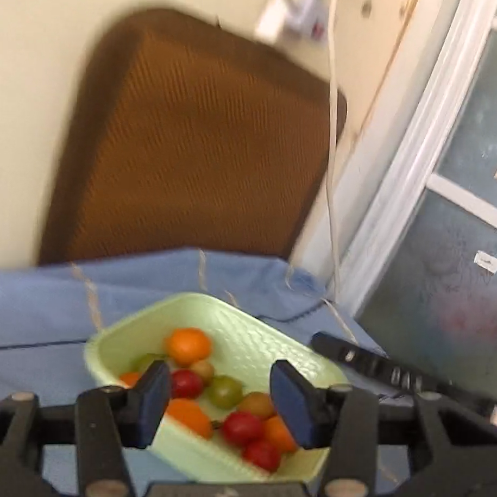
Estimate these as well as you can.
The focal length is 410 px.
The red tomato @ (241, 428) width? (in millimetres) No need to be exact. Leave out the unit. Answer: 29
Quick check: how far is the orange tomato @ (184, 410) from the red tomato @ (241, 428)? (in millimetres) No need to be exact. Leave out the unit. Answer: 47
